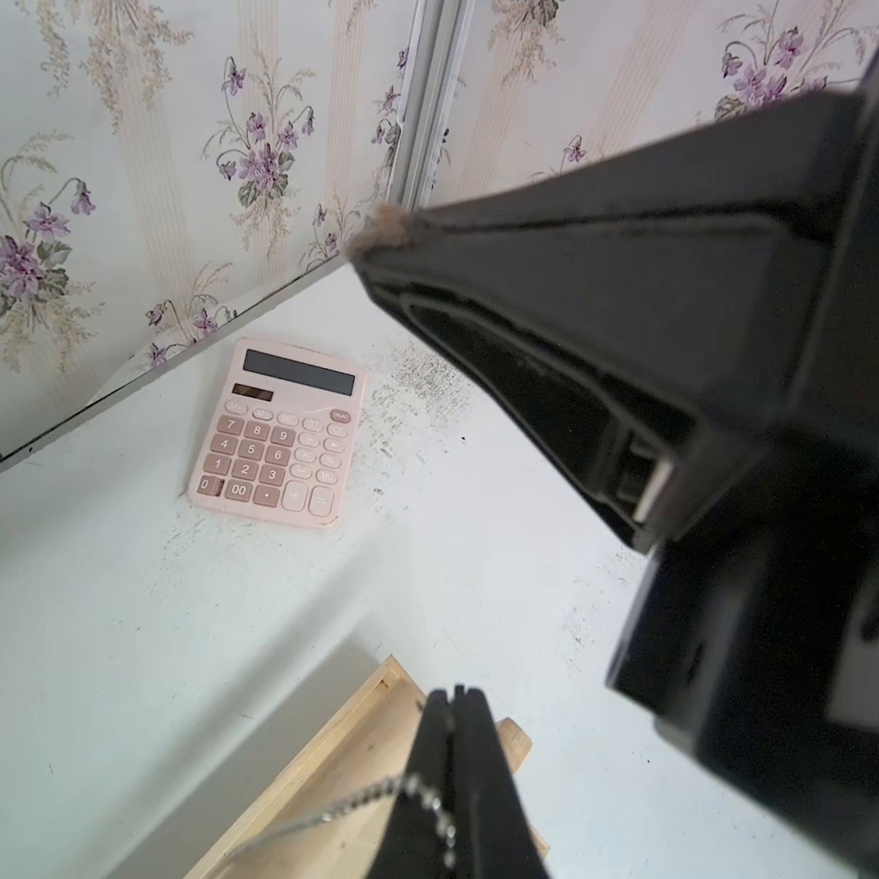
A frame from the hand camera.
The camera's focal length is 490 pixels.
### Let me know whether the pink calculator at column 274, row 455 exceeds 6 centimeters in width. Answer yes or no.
yes

